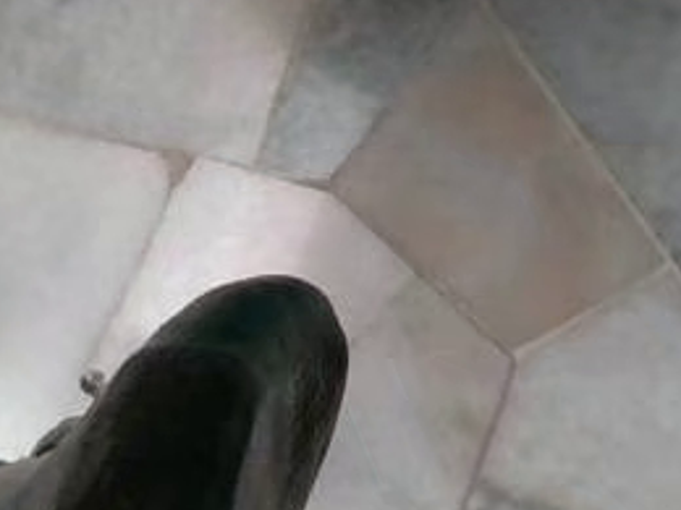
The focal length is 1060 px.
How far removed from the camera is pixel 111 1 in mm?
640

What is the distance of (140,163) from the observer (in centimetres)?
64.1

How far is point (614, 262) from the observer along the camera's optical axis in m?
0.640

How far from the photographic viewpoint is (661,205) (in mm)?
638

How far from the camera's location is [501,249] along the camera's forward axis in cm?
64.2

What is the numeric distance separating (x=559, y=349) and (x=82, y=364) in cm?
29.0

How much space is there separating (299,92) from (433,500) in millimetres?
265

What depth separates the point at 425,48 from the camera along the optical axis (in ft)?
2.097

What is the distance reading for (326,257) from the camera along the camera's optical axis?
64.3 centimetres

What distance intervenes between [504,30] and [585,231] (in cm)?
13.4

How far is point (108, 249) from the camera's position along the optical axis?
0.641 meters

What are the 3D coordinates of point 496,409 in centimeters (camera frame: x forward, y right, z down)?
(64.5, 9.8, 9.6)

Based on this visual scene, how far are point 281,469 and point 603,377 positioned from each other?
0.588m

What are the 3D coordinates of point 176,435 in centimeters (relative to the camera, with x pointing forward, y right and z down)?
(6.8, -1.0, 1.2)

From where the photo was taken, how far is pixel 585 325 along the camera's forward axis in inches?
25.26

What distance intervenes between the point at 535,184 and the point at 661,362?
0.137 metres

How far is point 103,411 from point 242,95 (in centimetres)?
57.9

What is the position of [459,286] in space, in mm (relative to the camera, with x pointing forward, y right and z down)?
(643, 74, 20)
